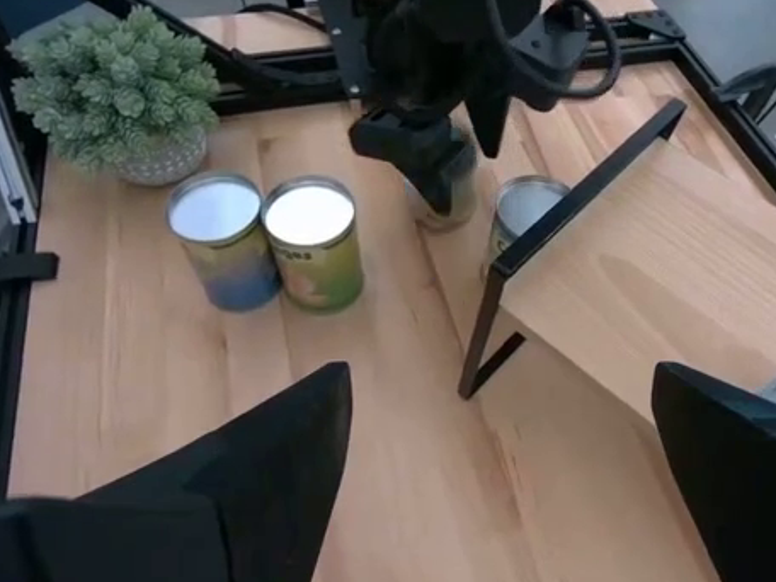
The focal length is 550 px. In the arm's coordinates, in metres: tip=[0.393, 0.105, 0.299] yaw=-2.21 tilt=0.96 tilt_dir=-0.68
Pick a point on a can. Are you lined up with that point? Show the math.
Can: pixel (215, 205)
Spot straight below the gripper: (448, 577)
Offset right in the picture ≈ -0.176 m
Offset up in the picture ≈ 0.228 m
Picture right, in the arm's axes = (cos(yaw), sin(yaw)) = (cos(-2.21), sin(-2.21)) = (-0.597, -0.803)
Picture up, in the arm's axes = (-sin(yaw), cos(yaw)) = (0.803, -0.597)
Move = offset right × picture right + offset up × picture up = -0.176 × (-0.597, -0.803) + 0.228 × (0.803, -0.597) = (0.288, 0.005) m
Target = tip + move = (0.393, 0.105) + (0.288, 0.005) = (0.681, 0.110) m
Distance to move = √(0.288² + 0.005²) = 0.288 m
Lined up (within 0.02 m)? 0.288 ≥ 0.02, so no
